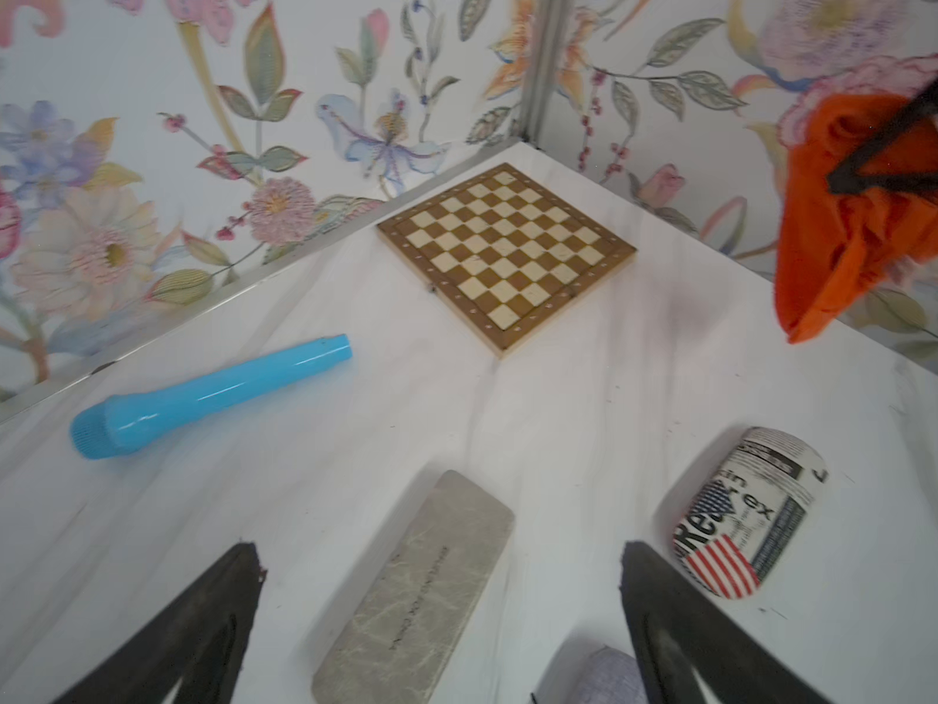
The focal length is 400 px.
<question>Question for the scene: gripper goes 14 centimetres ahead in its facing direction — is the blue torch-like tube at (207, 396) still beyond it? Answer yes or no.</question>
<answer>yes</answer>
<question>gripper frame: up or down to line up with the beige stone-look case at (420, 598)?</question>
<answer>down</answer>
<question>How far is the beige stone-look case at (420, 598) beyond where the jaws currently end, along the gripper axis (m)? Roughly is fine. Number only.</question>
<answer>0.10</answer>
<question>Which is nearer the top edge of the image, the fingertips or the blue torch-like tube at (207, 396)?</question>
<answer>the blue torch-like tube at (207, 396)</answer>
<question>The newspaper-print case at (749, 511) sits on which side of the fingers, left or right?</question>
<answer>right</answer>
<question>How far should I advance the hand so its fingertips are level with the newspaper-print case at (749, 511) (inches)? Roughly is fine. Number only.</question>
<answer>6</answer>
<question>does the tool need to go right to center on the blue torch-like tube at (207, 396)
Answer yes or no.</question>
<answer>no</answer>
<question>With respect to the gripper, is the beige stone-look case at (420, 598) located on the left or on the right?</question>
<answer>left</answer>
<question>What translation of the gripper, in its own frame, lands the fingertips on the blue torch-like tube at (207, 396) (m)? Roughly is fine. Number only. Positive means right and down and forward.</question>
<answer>[-0.21, 0.11, 0.23]</answer>
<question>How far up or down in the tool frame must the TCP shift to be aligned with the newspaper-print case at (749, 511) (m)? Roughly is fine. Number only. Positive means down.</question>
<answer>0.16</answer>
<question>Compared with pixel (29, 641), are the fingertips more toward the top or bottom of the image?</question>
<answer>top</answer>
